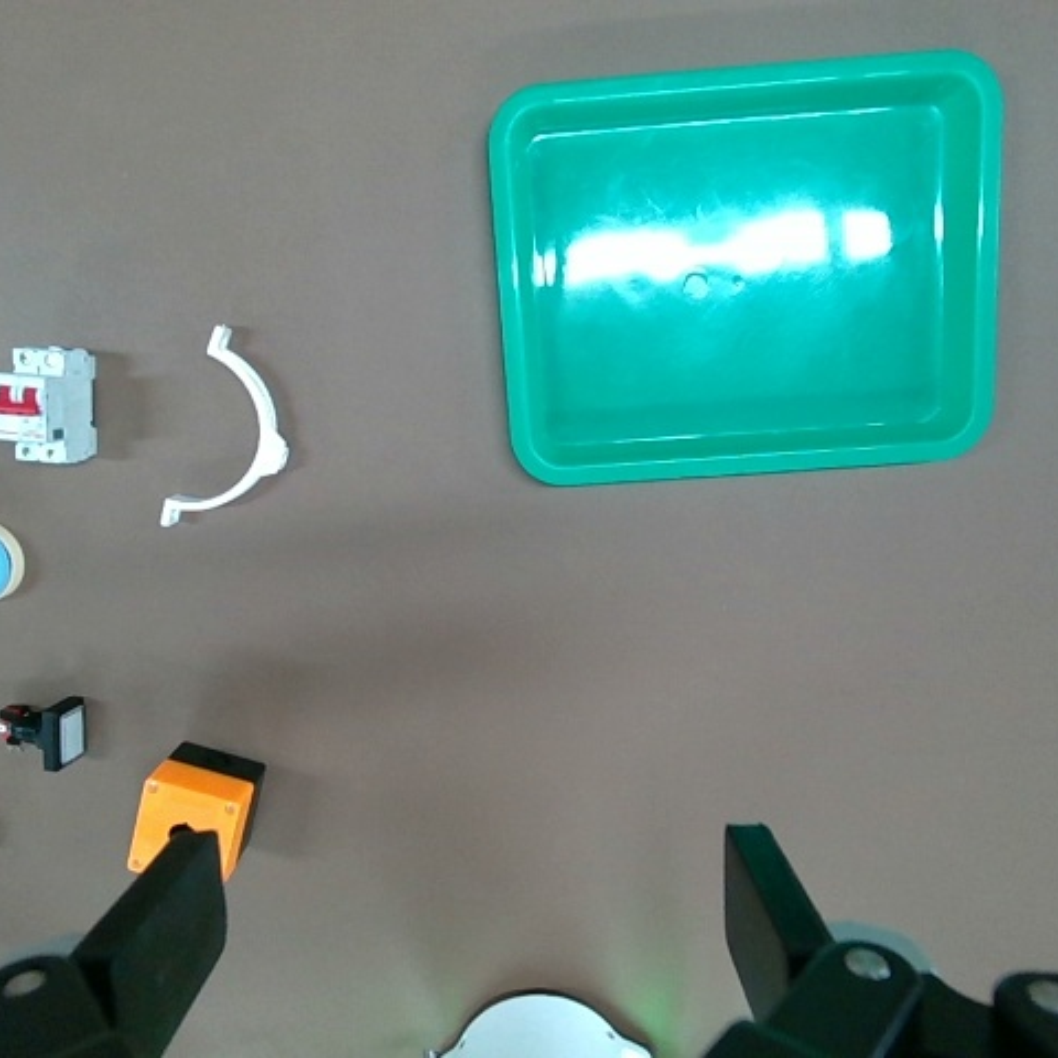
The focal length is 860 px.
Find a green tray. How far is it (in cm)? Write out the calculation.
Location: (748, 258)
Edges: (498, 287), (995, 252)
Span in the image = sqrt((995 - 498)^2 + (287 - 252)^2) = 498 px
Real span ≈ 33.1 cm
Depth = focal length * real span / span in the image = 860 * 33.1 / 498 = 57.2 cm
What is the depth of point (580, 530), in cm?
63.4
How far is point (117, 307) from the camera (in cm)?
61.2
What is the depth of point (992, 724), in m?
0.655
